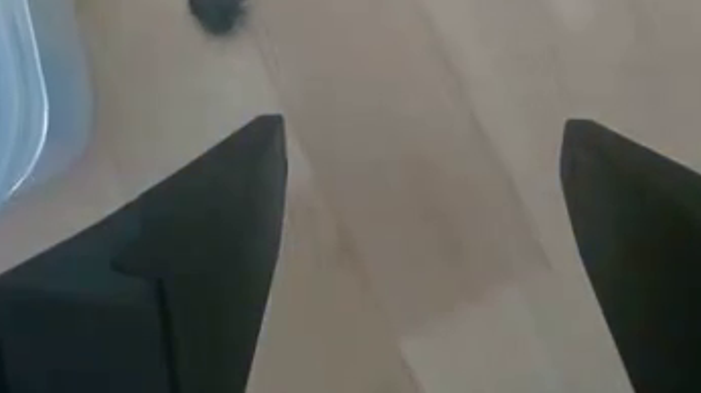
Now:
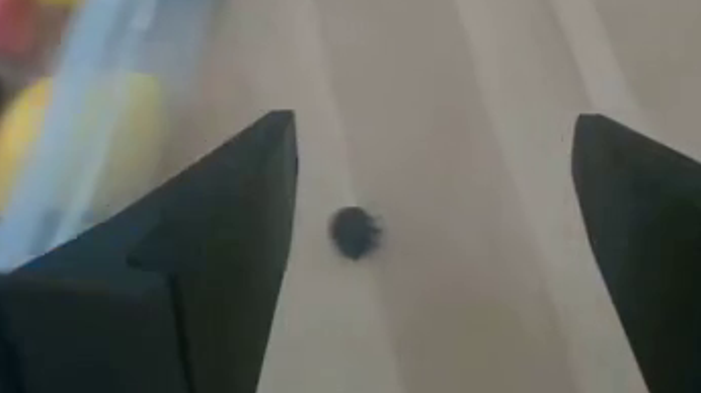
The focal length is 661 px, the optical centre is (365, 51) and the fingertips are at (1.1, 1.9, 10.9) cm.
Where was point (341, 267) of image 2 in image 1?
[203, 44]
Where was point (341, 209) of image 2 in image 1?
out of view
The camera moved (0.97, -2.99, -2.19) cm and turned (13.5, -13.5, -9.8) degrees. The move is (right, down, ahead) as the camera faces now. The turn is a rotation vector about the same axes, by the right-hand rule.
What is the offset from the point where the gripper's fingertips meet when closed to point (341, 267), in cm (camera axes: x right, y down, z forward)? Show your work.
Same point in image 1: (203, 44)
Lens distortion: small
Corrected for the turn = (203, 44) rotated by (-13.5, 13.5, 9.8) degrees = (350, 186)
Shift in y = 186 - 267 = -81 px
Pixels from centre = 186 - 51 = 135 px
Depth = (focal length * move down - pixels from centre * move ahead) / shift = (661 * (-2.99) - 135 * (-2.19)) / (-81) = (-1976.39 - (-295.65)) / (-81) = -1680.74 / (-81) = 20.7 cm
Right of the camera = (x - centre x) * depth / focal length = (341 - 365) * 20.7 / 661 = -0.8 cm
Down from the camera = (y - centre y) * depth / focal length = (267 - 51) * 20.7 / 661 = 6.8 cm
Offset = (right, down, depth) - fingertips = (-0.8, 6.8, 20.7) - (1.1, 1.9, 10.9) = (-1.9, 4.9, 9.8) cm
Between the fingers? no
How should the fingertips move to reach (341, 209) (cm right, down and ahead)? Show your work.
Same point in image 1: out of view, so can't triangulate
Depth by eye ~ 20.7 cm
Right of the camera = (x - centre x) * depth / focal length = (341 - 365) * 20.7 / 661 = -0.8 cm
Down from the camera = (y - centre y) * depth / focal length = (209 - 51) * 20.7 / 661 = 4.9 cm
Offset = (right, down, depth) - fingertips = (-0.8, 4.9, 20.7) - (1.1, 1.9, 10.9) = (-1.9, 3.0, 9.8) cm
Between the fingers? no
